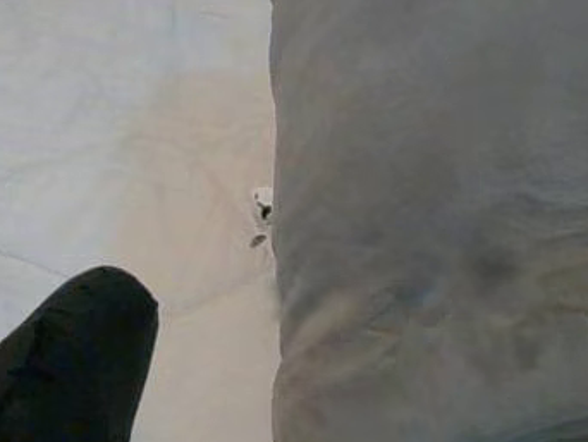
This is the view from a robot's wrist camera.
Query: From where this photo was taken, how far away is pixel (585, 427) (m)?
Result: roughly 0.183 metres
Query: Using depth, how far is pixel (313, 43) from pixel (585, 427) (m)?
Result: roughly 0.145 metres
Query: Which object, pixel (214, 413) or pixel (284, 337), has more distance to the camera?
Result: pixel (214, 413)
